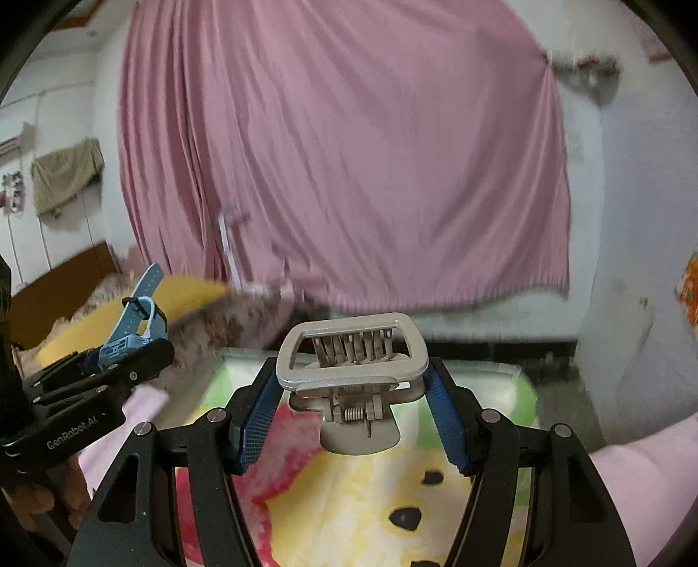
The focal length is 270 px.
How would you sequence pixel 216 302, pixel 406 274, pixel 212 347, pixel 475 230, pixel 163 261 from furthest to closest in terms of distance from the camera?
pixel 163 261
pixel 406 274
pixel 475 230
pixel 216 302
pixel 212 347

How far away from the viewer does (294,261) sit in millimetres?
1237

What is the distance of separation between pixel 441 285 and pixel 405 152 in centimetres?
55.3

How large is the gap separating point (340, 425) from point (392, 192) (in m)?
0.990

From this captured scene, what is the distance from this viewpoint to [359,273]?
45.82 inches

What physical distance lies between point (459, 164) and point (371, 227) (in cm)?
43.5

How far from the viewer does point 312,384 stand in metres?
0.094

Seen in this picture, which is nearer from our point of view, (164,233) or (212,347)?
(212,347)

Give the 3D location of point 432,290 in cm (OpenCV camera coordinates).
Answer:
(34.4, -2.0, 109.7)

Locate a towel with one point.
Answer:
[66, 179]

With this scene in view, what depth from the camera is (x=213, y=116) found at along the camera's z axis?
3.196 ft

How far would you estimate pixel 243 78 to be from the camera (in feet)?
2.784

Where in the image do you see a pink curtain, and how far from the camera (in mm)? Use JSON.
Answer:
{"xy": [349, 153], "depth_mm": 938}

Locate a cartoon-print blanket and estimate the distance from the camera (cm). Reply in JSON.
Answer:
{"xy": [349, 515], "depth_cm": 14.5}

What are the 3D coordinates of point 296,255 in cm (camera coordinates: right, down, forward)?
(-25.1, -18.4, 122.2)

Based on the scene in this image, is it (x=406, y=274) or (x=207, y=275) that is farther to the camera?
(x=207, y=275)

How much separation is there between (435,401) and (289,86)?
1200mm

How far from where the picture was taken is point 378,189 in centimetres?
98.1

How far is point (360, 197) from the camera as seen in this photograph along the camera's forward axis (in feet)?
3.337

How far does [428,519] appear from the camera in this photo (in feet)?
0.435
